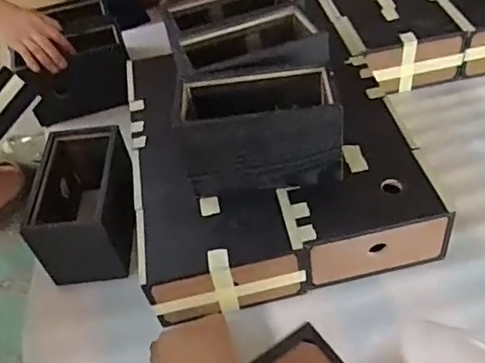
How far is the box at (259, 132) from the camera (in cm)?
72.5
